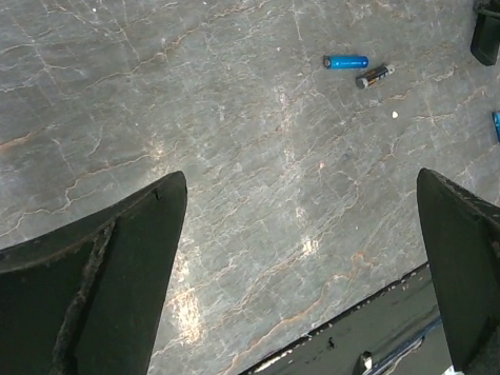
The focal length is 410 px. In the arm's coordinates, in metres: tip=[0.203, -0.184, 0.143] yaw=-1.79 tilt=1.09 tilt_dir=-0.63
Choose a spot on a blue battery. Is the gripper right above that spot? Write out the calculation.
Blue battery: at (332, 60)
Going straight down, the gripper lands at: (171, 175)
Error right in the picture: about 0.123 m
Error up in the picture: about 0.089 m
Picture right, in the arm's axes = (cos(yaw), sin(yaw)) = (cos(-1.79), sin(-1.79)) = (-0.217, -0.976)
Picture up, in the arm's axes = (-sin(yaw), cos(yaw)) = (0.976, -0.217)
Move = error right * picture right + error up * picture up = 0.123 * (-0.217, -0.976) + 0.089 * (0.976, -0.217) = (0.060, -0.139) m
Target = tip + move = (0.203, -0.184) + (0.060, -0.139) = (0.263, -0.323) m
Length of the move = sqrt(0.060^2 + (-0.139)^2) = 0.151 m
Lined up (within 0.02 m)? 0.151 >= 0.02, so no
